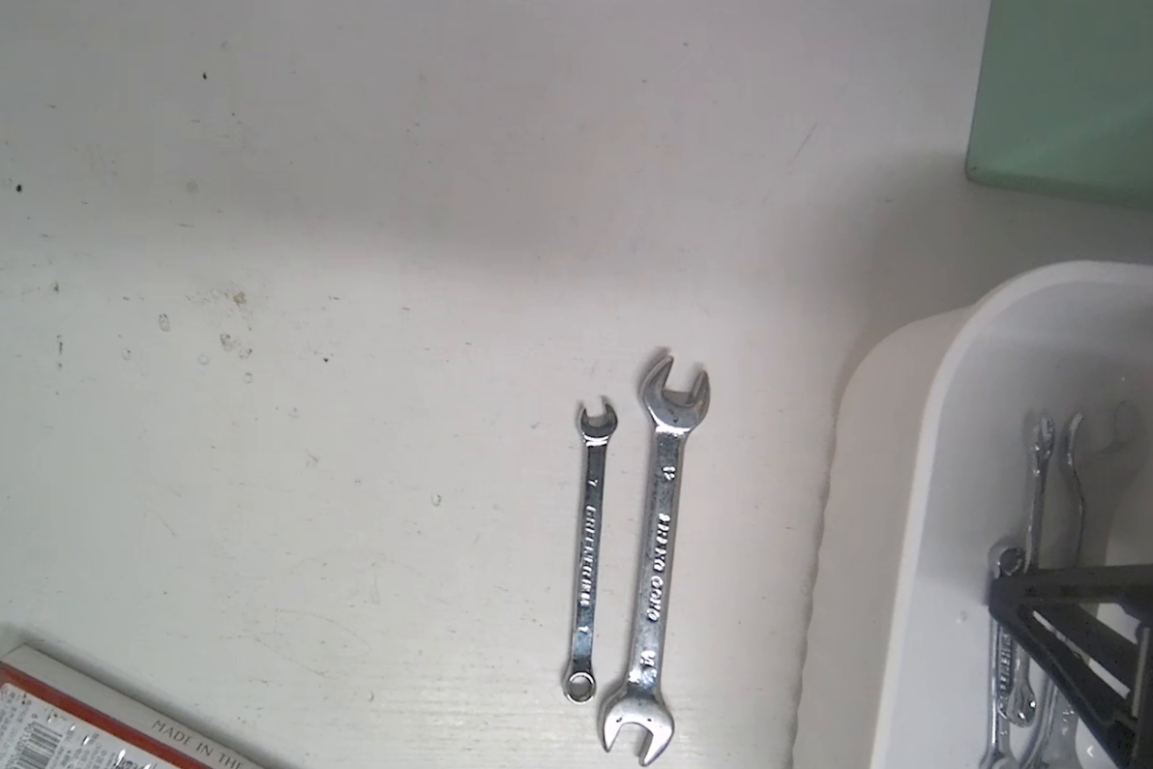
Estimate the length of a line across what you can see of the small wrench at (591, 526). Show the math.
True span ≈ 10.7 cm
Edges: (580, 703), (598, 418)
Span in pixels = √((598 - 580)² + (703 - 418)²) = 286 px
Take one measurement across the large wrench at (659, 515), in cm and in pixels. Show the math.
True span ≈ 12.4 cm
Edges: (637, 725), (673, 395)
Span in pixels = √((673 - 637)² + (725 - 395)²) = 332 px
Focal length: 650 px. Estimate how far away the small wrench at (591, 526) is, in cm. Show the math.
Depth = focal length · true span / span in pixels = 650 · 10.7 / 286 = 24.3 cm
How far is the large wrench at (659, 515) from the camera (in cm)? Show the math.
Depth = focal length · true span / span in pixels = 650 · 12.4 / 332 = 24.3 cm
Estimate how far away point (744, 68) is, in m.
0.24
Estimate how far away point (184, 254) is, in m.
0.23
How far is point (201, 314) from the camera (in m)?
0.23
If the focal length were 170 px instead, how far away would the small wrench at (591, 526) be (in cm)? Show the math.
Depth = focal length · true span / span in pixels = 170 · 10.7 / 286 = 6.4 cm
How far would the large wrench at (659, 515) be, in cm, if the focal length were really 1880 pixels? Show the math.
Depth = focal length · true span / span in pixels = 1880 · 12.4 / 332 = 70.2 cm
